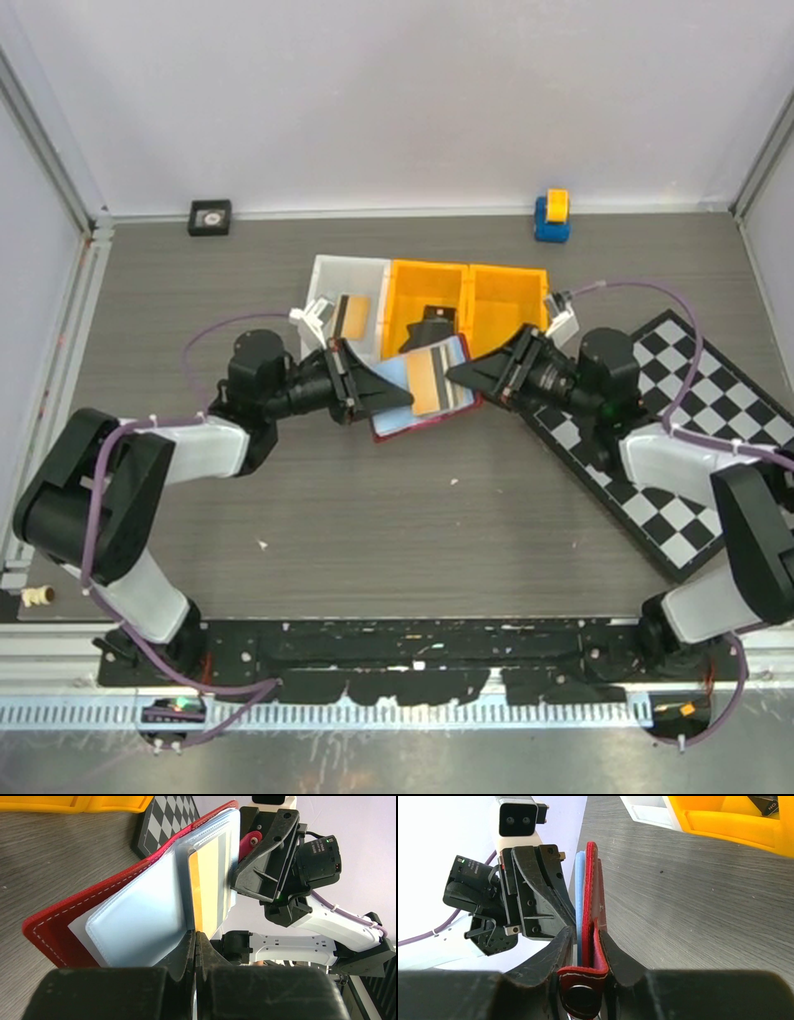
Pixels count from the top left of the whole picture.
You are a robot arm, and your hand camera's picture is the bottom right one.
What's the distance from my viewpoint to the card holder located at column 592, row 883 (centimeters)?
Around 12.9 centimeters.
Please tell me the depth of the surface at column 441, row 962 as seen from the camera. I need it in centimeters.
I'd say 36.7 centimeters.
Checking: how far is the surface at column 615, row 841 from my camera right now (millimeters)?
Roughly 476 millimeters from the viewpoint.
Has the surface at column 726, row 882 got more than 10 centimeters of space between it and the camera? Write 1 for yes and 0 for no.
1
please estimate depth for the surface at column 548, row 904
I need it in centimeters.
The surface at column 548, row 904 sits about 22.0 centimeters away.
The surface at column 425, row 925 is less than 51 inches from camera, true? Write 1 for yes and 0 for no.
1
